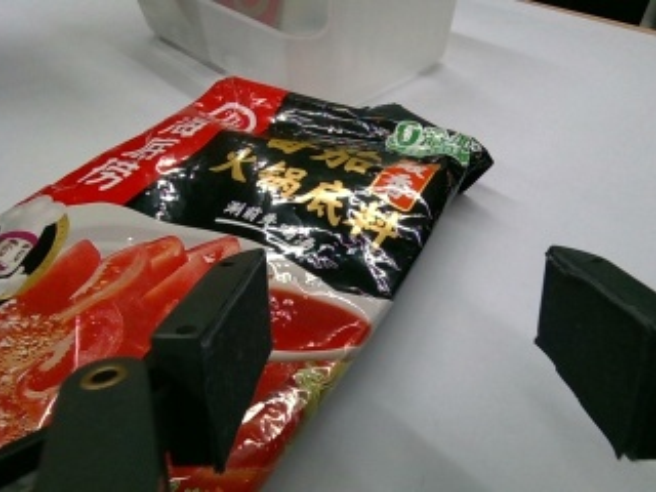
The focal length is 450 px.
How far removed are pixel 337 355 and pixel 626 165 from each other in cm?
19.7

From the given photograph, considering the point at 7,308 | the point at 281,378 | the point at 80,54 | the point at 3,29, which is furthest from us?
the point at 3,29

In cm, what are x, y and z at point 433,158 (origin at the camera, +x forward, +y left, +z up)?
(18.0, -4.3, 3.6)

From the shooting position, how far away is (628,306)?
6.6 cm

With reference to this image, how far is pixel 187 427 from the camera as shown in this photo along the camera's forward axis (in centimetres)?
7.0

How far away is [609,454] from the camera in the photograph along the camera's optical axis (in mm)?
125

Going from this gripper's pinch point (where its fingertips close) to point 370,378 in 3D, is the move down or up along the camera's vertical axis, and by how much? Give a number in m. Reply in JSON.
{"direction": "down", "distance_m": 0.038}

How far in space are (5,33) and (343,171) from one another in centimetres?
37.3

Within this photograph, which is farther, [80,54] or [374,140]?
[80,54]

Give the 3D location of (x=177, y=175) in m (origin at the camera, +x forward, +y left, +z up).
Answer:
(0.172, 0.056, 0.027)

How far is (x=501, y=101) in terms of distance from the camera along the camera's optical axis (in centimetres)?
27.2

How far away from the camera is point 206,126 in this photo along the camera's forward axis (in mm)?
193

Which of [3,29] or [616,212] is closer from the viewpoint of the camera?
[616,212]

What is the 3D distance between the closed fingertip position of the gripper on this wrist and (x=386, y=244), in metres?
0.04

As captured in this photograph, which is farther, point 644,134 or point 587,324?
point 644,134

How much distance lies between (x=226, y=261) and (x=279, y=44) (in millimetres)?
178

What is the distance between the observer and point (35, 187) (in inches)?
9.27

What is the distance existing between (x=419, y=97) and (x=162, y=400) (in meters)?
0.26

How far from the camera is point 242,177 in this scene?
0.17 meters

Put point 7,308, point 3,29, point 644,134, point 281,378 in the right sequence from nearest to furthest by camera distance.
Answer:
point 281,378
point 7,308
point 644,134
point 3,29

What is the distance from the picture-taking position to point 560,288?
8.4 cm

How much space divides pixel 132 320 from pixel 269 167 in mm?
72

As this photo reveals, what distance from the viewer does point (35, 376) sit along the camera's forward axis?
12.8 centimetres

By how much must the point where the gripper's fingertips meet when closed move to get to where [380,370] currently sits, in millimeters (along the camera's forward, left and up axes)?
(38, 1, -35)

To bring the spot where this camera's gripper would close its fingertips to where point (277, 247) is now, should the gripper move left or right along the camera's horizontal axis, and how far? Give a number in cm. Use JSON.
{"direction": "left", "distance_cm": 3.5}

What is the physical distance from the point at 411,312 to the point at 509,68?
0.23 m

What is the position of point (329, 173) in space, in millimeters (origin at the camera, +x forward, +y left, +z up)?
(167, -1, 27)
